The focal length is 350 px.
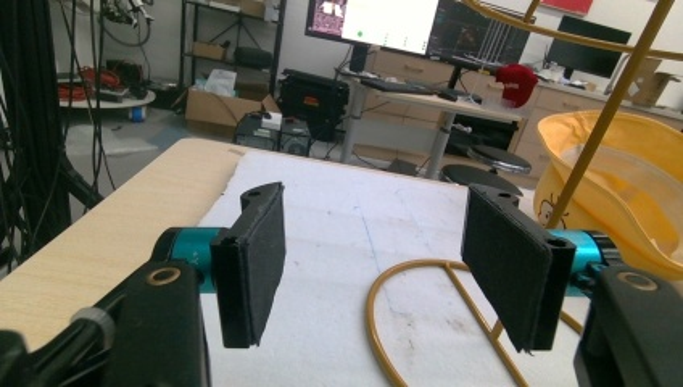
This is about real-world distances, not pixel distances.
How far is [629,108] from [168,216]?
11.465 ft

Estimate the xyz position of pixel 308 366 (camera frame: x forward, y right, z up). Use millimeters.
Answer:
(174, -17, -87)

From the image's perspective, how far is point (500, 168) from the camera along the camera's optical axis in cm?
172.6

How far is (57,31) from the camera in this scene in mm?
2142

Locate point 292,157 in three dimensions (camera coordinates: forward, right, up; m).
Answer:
(0.452, -0.064, 0.047)

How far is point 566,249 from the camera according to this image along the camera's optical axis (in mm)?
68

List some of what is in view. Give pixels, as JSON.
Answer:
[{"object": "base ring", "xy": [403, 282]}]

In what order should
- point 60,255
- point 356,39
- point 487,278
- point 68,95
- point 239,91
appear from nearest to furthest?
1. point 487,278
2. point 60,255
3. point 356,39
4. point 68,95
5. point 239,91

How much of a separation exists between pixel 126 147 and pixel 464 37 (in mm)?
1996

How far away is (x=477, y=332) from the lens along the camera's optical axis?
0.219 metres

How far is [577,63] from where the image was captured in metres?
2.937

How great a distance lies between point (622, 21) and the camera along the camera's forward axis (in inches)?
105.47

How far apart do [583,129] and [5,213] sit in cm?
125.0

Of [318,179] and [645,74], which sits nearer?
[318,179]

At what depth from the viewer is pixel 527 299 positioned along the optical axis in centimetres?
7.5

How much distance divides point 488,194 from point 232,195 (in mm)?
270

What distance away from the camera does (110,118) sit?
94.63 inches

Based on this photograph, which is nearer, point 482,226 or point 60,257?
point 482,226
